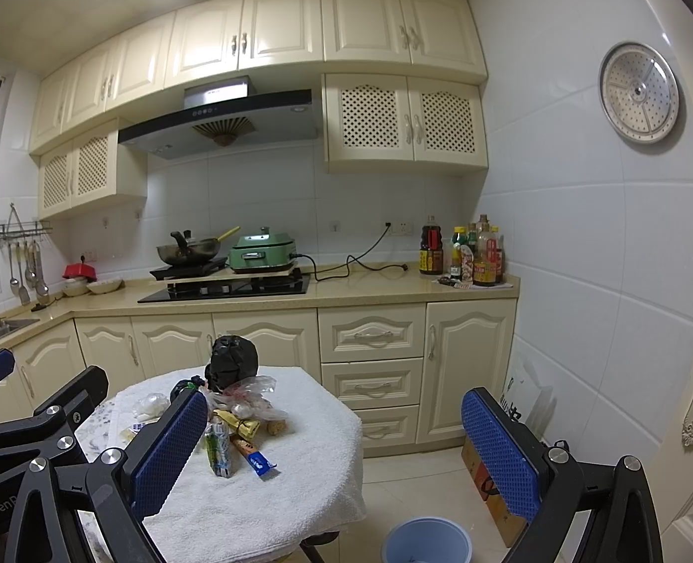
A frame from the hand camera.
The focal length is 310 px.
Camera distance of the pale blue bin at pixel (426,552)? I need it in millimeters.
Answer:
627 millimeters
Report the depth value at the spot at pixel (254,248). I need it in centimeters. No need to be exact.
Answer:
109 centimeters
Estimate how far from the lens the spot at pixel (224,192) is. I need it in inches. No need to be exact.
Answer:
58 inches
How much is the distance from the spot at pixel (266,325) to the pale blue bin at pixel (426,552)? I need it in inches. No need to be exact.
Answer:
37 inches
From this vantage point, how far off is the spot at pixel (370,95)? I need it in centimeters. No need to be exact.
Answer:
114 centimeters
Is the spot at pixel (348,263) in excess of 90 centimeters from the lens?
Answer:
Yep
